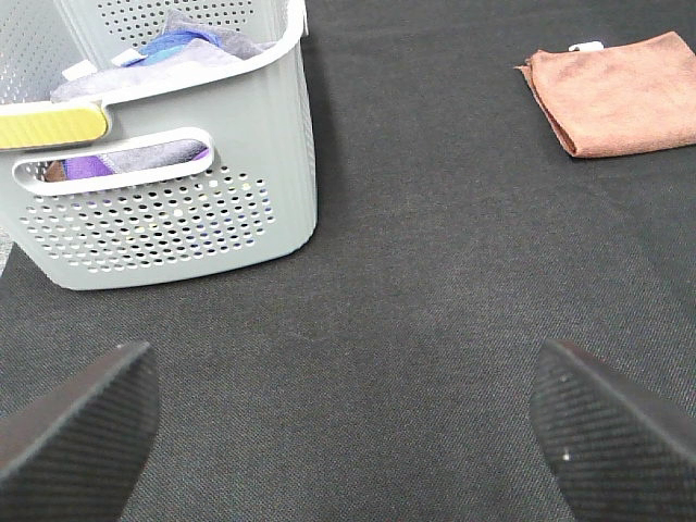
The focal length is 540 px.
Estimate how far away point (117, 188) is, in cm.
33.7
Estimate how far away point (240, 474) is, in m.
0.336
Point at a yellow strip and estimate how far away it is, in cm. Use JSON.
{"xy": [49, 128], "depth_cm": 28.9}
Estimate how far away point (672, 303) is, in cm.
38.7
